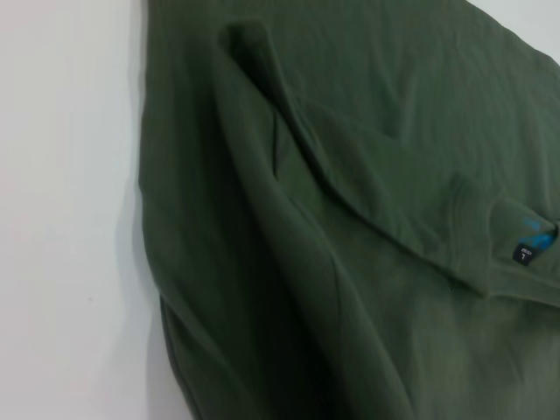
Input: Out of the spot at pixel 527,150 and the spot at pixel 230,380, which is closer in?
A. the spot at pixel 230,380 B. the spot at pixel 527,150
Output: A.
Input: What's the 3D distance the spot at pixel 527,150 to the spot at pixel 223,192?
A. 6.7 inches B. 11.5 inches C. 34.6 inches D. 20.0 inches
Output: B.
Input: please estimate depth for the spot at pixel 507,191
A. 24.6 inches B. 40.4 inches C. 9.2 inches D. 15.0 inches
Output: D.
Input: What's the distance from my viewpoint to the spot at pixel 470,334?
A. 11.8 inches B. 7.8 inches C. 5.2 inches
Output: A.
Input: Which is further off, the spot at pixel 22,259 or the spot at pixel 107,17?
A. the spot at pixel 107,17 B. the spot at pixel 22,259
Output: A.
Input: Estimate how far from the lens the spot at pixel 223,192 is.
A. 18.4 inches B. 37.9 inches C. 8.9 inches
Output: C.
